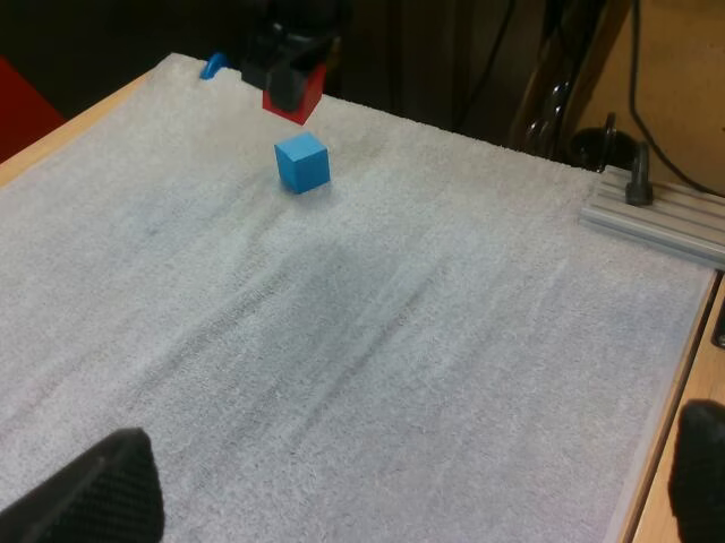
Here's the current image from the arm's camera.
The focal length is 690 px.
The point at (43, 62) is at a depth of one hundred six centimetres.
Between the point at (341, 324) and the blue cube near (303, 162), the greater distance from the camera belongs to the blue cube near (303, 162).
Comparing how far the point at (153, 388) and the point at (705, 257) are from the camera, the nearer is the point at (153, 388).
Along the camera's viewing axis, the rail near (657, 208) is fifty-five centimetres out.
Looking through the camera, the point at (85, 351) is about forty-five centimetres away.
A string stretched from the blue cube near (303, 162) to the rail near (657, 208) would measure twenty-eight centimetres.
